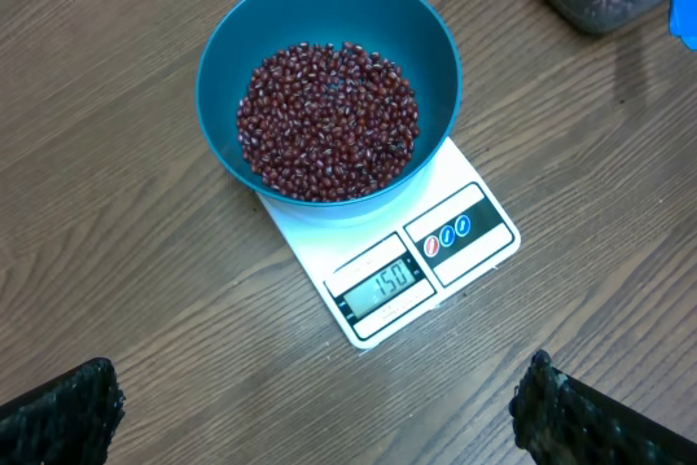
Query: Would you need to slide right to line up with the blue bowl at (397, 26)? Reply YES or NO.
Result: YES
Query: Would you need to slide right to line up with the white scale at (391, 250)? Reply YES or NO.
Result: YES
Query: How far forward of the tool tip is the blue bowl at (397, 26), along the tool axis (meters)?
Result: The along-axis distance from the fingertips to the blue bowl at (397, 26) works out to 0.262 m.
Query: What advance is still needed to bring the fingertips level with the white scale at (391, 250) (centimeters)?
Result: Counting only the direction the gripper points, the white scale at (391, 250) is ahead of the jaw tips by 21.1 cm.
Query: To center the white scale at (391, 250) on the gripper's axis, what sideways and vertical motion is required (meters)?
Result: To line the gripper up with the white scale at (391, 250) in its own frame, it should move 0.050 m to the right and 0.079 m down.
